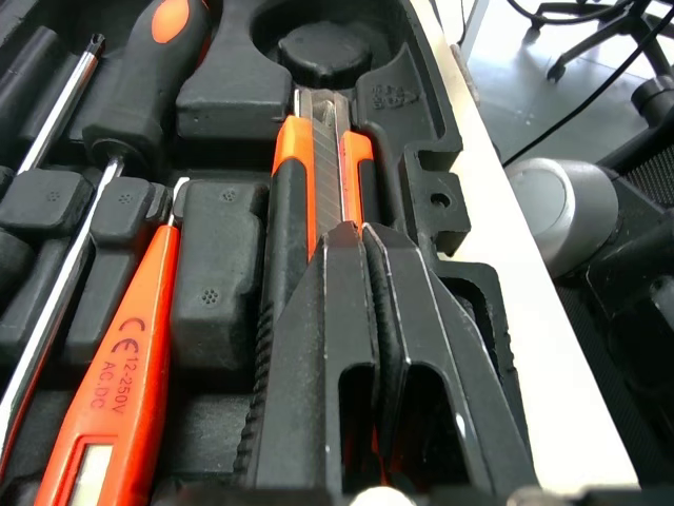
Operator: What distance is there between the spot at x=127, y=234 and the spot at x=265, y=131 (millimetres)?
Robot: 53 mm
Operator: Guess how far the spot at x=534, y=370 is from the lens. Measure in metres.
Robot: 0.101 m
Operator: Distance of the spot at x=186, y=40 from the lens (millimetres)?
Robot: 141 mm
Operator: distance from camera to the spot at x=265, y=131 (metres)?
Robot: 0.129 m
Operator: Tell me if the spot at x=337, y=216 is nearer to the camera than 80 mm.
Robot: No
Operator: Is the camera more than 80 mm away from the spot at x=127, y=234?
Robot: Yes
